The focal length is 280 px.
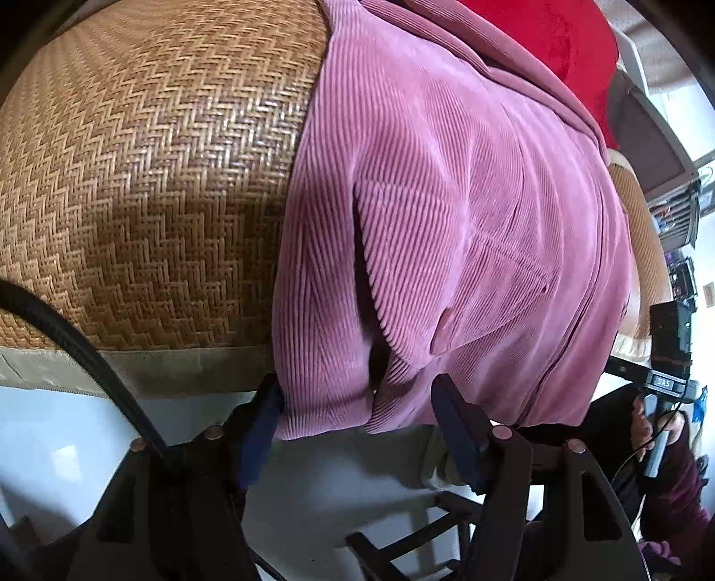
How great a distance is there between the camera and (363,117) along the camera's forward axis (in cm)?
7.2

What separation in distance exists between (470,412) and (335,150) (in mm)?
101

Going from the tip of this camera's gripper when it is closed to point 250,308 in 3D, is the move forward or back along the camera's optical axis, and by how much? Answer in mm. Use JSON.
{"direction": "back", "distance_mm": 29}

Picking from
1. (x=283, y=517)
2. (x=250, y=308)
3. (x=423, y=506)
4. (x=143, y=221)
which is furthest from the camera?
(x=423, y=506)

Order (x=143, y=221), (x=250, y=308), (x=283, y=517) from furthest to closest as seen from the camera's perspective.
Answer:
(x=283, y=517)
(x=250, y=308)
(x=143, y=221)

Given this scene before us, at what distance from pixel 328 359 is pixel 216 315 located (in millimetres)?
47

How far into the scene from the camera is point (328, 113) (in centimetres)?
7.2

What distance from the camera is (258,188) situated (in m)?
0.08

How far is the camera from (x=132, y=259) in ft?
0.24

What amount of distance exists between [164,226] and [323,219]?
0.06m

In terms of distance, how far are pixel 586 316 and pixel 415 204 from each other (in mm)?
185

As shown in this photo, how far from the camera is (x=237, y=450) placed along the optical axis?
6.8 centimetres

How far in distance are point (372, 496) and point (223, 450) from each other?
688mm

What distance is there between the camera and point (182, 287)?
0.09 m

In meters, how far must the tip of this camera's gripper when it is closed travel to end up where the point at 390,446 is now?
0.60

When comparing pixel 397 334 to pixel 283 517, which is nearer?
pixel 397 334

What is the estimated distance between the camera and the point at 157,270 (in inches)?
3.12

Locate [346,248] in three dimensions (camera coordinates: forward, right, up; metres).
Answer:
(0.085, -0.003, 0.018)

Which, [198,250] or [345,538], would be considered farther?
[345,538]

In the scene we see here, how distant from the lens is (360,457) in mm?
599

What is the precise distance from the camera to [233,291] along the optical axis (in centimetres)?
9.6

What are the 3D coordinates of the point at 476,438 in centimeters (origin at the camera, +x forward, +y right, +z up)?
(7.7, 4.0, -4.3)

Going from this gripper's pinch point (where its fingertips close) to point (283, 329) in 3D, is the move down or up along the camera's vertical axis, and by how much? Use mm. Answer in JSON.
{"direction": "up", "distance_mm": 27}

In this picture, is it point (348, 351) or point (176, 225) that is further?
point (348, 351)

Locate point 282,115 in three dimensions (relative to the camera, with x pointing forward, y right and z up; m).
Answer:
(0.073, -0.024, 0.064)

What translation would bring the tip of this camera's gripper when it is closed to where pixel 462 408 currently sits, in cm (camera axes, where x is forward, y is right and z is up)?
(-3.7, 4.1, -0.4)

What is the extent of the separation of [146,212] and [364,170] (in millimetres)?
74
